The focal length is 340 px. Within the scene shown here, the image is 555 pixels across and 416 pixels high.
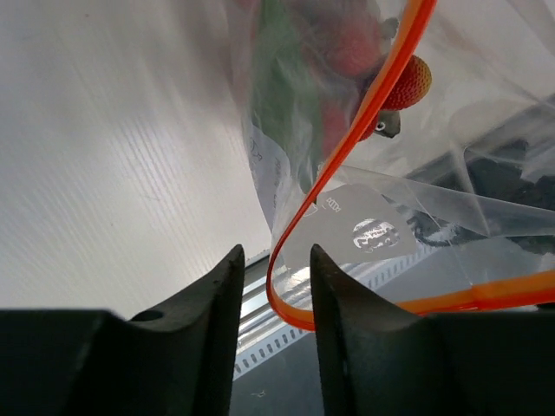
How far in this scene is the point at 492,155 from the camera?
1.410ft

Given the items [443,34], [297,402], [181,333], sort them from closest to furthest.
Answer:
1. [181,333]
2. [443,34]
3. [297,402]

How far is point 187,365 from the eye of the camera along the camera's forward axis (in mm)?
62

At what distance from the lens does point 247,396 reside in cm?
43.4

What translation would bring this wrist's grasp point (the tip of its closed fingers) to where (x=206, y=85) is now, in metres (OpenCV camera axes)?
(-0.051, -0.106, 0.100)

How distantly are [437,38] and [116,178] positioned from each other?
12.57 inches

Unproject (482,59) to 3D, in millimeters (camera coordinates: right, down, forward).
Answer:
(224, -159, 369)

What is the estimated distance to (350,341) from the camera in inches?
2.73

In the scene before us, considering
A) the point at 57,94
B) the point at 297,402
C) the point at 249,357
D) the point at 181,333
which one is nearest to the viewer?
the point at 181,333

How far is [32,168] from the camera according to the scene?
0.727 feet

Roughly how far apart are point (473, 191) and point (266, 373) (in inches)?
13.97

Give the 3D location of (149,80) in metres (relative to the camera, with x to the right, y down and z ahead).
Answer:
(-0.088, -0.085, 0.231)

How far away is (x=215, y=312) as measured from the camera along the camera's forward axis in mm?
86

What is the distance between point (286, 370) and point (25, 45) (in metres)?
0.433

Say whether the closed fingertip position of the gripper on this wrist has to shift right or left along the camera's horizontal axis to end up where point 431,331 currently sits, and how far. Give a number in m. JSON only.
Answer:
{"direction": "right", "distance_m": 0.020}

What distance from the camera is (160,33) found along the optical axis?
0.729ft

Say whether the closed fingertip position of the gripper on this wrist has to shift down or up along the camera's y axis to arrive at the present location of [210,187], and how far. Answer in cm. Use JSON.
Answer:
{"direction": "up", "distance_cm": 3.2}

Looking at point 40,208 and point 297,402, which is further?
point 297,402

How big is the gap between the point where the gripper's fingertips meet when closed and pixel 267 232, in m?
0.190

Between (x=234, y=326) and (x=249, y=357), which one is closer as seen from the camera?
(x=234, y=326)

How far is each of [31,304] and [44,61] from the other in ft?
0.592

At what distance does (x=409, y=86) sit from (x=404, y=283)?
35.0 cm

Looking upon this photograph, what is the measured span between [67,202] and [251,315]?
0.220 meters

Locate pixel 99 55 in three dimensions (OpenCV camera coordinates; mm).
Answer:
(-113, -93, 212)

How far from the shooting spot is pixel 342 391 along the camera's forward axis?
0.079m

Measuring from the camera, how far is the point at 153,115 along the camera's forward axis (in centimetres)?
24.2
